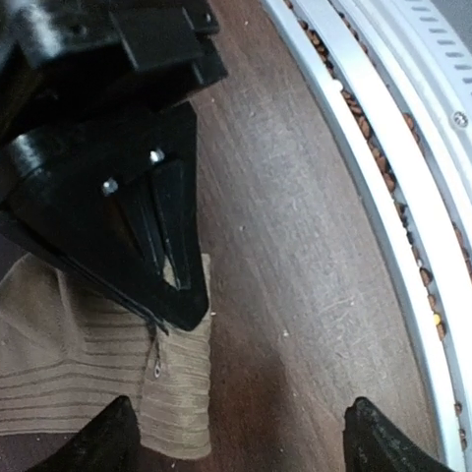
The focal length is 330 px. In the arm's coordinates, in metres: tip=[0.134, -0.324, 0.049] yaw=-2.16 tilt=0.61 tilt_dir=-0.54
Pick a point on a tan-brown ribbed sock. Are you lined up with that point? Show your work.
Tan-brown ribbed sock: at (30, 356)
Going straight down, the gripper lands at: (243, 385)
Error right in the image ≈ -0.106 m
Error up in the image ≈ 0.005 m
Image right, in the arm's axes = (cos(yaw), sin(yaw)) = (cos(-2.16), sin(-2.16)) = (-0.556, -0.831)
Image up, in the arm's axes = (-sin(yaw), cos(yaw)) = (0.831, -0.556)
Move = error right · image right + error up · image up = -0.106 · (-0.556, -0.831) + 0.005 · (0.831, -0.556) = (0.063, 0.085) m
New position = tip + move = (0.134, -0.324) + (0.063, 0.085) = (0.197, -0.239) m
Distance to move = √(0.063² + 0.085²) = 0.106 m
Lined up (within 0.02 m)? 0.106 ≥ 0.02, so no
